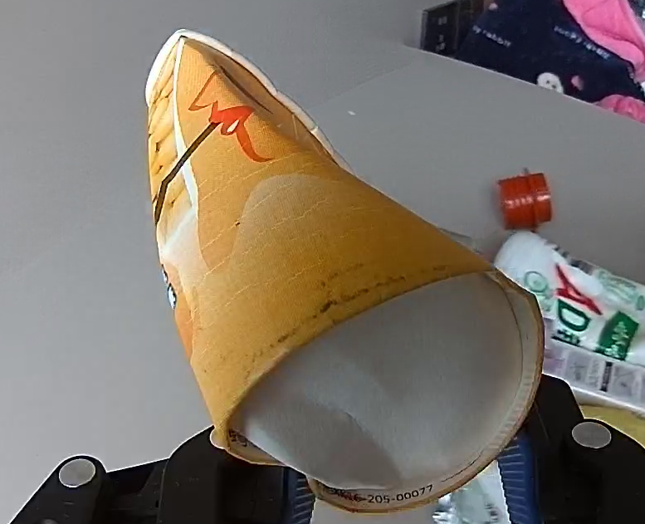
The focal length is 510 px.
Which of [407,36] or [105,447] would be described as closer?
[105,447]

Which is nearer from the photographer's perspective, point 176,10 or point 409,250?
point 409,250

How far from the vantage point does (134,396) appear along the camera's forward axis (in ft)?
0.825

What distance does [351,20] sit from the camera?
50.6 centimetres

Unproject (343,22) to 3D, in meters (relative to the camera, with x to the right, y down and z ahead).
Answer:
(0.015, -0.251, 0.498)

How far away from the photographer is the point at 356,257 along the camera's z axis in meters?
0.064

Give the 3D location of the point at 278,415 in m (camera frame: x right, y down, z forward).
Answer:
(-0.006, 0.020, 0.066)

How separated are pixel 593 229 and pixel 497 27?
0.423m

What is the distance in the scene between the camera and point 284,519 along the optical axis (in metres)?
0.072

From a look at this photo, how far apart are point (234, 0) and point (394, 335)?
0.398 m

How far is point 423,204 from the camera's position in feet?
1.180

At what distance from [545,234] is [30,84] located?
0.367 m

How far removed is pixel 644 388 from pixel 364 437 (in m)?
0.205

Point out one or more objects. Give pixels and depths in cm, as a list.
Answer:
- white milk bottle [611, 320]: 23.4 cm
- orange cap [525, 199]: 30.7 cm
- grey table [644, 162]: 39.5 cm
- squashed orange paper cup [320, 295]: 6.2 cm

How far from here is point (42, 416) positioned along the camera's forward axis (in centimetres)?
24.0

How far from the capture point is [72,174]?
1.134 ft

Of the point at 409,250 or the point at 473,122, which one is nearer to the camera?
the point at 409,250

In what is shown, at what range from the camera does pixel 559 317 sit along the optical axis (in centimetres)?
23.8
